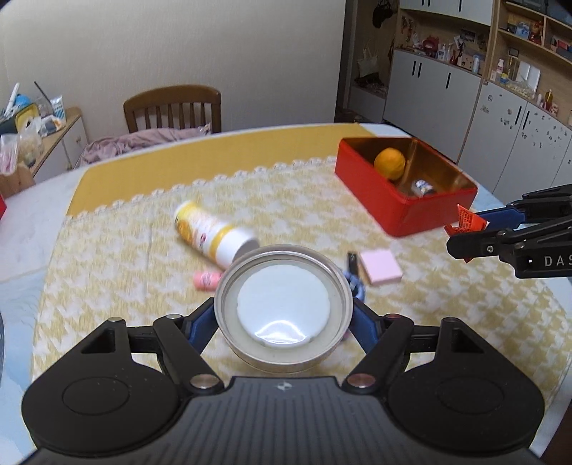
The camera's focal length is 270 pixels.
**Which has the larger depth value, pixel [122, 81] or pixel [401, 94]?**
pixel [401, 94]

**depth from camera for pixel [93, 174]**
441 millimetres

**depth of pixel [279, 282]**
145 millimetres

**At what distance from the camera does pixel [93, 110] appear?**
848 millimetres

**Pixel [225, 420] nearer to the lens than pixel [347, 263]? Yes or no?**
yes

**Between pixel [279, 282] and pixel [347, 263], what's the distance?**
176 millimetres

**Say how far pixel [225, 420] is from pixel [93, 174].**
575 millimetres

